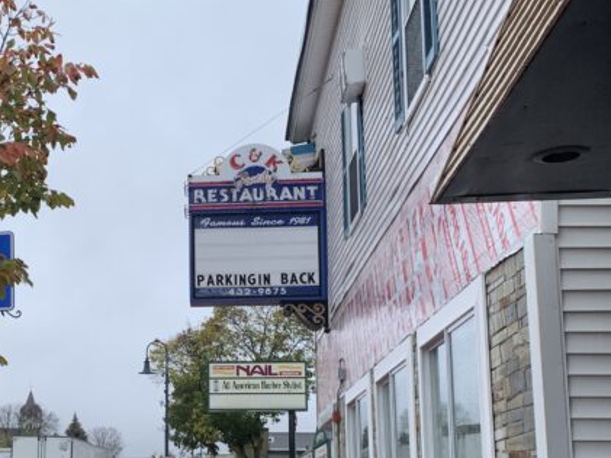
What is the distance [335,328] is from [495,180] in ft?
31.4

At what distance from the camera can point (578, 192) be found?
18.5 ft

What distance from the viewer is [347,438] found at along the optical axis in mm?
14251

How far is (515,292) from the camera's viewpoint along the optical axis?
20.2 ft

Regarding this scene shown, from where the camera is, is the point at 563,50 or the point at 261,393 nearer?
the point at 563,50

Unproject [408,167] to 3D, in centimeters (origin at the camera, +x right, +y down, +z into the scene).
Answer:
(83, -49, 947)

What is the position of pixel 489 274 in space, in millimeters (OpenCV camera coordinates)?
(1062, 278, 6702)

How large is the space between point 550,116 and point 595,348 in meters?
1.61

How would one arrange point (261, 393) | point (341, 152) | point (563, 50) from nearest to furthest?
point (563, 50) < point (341, 152) < point (261, 393)

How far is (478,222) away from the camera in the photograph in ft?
23.1

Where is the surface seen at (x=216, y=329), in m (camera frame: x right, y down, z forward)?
(-3.74, 4.27, 46.97)

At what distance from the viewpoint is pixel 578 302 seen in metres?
5.84

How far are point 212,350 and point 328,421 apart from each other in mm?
31487

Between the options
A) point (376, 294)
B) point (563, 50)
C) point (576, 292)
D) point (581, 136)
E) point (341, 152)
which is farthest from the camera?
point (341, 152)

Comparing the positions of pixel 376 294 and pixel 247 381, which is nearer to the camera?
pixel 376 294

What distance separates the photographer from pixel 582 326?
580cm

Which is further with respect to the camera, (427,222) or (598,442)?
(427,222)

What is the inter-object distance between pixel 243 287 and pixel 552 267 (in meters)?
8.91

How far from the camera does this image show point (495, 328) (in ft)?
21.5

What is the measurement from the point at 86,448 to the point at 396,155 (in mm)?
33374

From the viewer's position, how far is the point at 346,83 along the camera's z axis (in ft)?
41.2

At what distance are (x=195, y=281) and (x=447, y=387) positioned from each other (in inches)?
269

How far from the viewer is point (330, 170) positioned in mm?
15515
